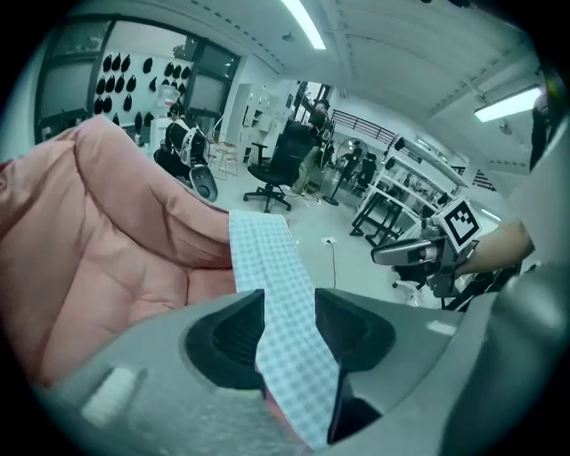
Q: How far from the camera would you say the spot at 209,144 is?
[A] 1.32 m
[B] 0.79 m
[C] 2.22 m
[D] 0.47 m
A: [A]
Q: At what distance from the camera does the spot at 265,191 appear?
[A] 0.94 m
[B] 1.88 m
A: [B]
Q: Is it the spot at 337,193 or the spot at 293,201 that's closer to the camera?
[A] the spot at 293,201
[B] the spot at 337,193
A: [A]
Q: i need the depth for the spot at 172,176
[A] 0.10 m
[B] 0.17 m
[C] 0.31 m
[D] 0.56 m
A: [C]
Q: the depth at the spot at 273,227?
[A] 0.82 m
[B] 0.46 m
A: [B]
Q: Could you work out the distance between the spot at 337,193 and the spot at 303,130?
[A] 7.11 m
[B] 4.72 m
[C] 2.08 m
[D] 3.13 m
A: [C]
